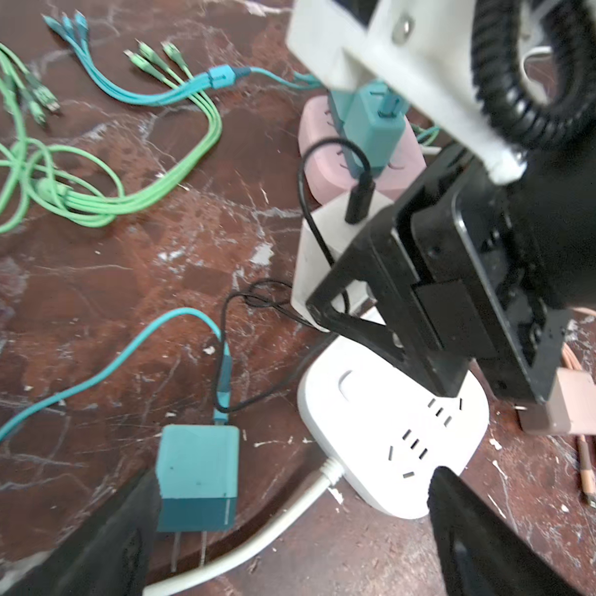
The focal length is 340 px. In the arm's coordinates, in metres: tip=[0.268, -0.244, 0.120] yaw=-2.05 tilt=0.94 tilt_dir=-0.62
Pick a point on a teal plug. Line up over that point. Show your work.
Teal plug: pixel (198, 472)
Going straight down, the gripper lands at: (254, 481)
Error right in the picture ≈ -0.030 m
Error up in the picture ≈ 0.005 m
Picture right, in the arm's axes = (cos(yaw), sin(yaw)) = (cos(-2.05), sin(-2.05)) = (-0.461, -0.887)
Picture up, in the arm's axes = (-sin(yaw), cos(yaw)) = (0.887, -0.461)
Move = error right × picture right + error up × picture up = -0.030 × (-0.461, -0.887) + 0.005 × (0.887, -0.461) = (0.018, 0.024) m
Goal = tip + move = (0.268, -0.244) + (0.018, 0.024) = (0.286, -0.220) m
Distance to move = √(0.018² + 0.024²) = 0.030 m
Lined up before moving (within 0.02 m)? 0.030 ≥ 0.02, so no
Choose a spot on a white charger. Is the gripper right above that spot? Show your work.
White charger: pixel (310, 270)
Going straight down, the gripper lands at: (254, 481)
Error right in the picture ≈ 0.019 m
Error up in the picture ≈ 0.092 m
Picture right, in the arm's axes = (cos(yaw), sin(yaw)) = (cos(-2.05), sin(-2.05)) = (-0.461, -0.887)
Picture up, in the arm's axes = (-sin(yaw), cos(yaw)) = (0.887, -0.461)
Move = error right × picture right + error up × picture up = 0.019 × (-0.461, -0.887) + 0.092 × (0.887, -0.461) = (0.073, -0.059) m
Goal = tip + move = (0.268, -0.244) + (0.073, -0.059) = (0.341, -0.303) m
Distance to move = √(0.073² + (-0.059)²) = 0.094 m
Lined up (within 0.02 m)? 0.094 ≥ 0.02, so no
